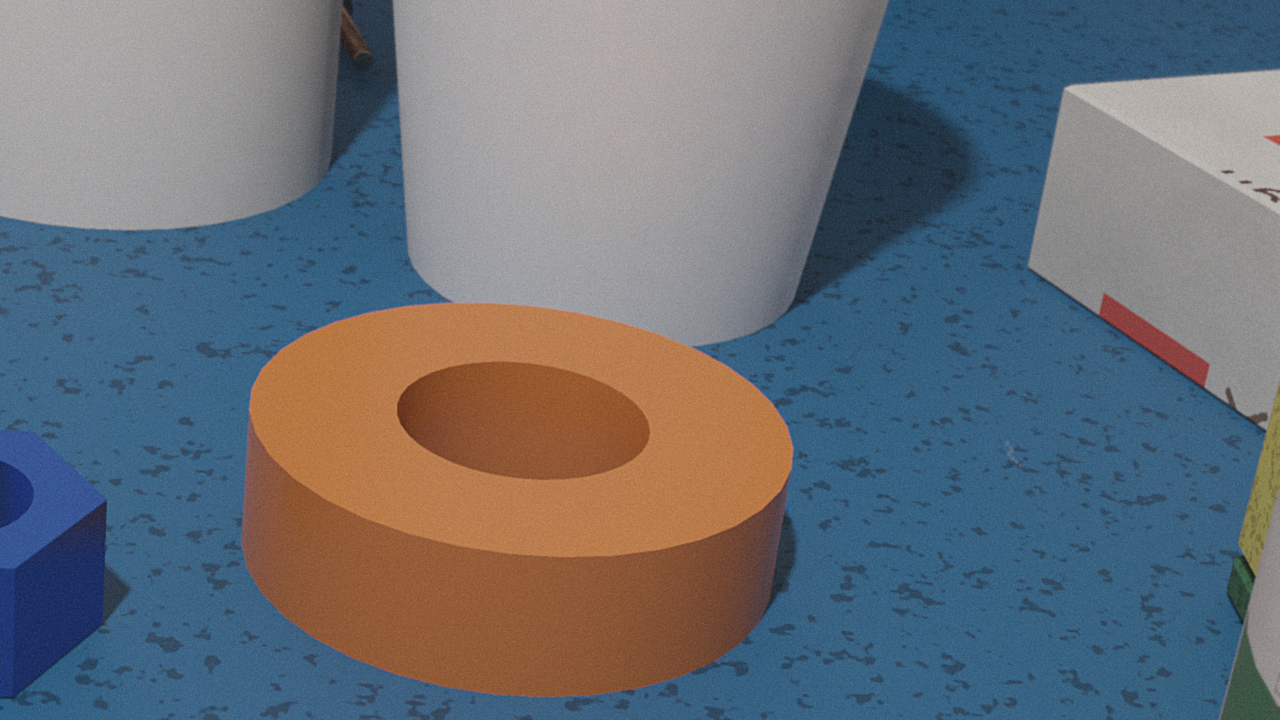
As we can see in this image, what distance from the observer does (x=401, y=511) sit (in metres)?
0.296

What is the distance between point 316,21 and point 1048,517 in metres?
0.146

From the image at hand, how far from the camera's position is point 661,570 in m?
0.297

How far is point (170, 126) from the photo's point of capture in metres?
0.400

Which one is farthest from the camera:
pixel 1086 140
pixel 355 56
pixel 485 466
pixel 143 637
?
pixel 355 56

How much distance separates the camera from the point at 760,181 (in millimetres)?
380

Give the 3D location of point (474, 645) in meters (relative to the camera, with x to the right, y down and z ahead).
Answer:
(-0.019, 0.033, 0.296)

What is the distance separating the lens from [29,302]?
0.378 meters

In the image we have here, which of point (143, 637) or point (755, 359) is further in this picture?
point (755, 359)

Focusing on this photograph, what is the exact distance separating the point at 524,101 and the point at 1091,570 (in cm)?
10.5

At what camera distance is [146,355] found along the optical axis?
367mm

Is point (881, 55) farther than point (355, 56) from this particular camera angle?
Yes

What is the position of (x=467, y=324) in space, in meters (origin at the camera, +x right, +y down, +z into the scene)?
(-0.023, -0.005, 0.344)

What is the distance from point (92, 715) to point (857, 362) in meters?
0.149

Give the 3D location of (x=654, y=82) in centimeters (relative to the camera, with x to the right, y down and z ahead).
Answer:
(0.2, -3.9, 36.4)

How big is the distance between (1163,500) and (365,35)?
0.681ft

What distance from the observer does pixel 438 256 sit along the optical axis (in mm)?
395

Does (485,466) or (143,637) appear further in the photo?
(485,466)

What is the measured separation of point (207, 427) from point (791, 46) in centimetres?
9.9

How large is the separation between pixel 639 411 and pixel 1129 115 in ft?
0.403

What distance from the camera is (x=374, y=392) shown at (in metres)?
0.323

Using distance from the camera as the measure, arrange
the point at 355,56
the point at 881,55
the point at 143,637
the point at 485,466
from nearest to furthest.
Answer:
the point at 143,637 → the point at 485,466 → the point at 355,56 → the point at 881,55

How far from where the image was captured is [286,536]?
305 millimetres
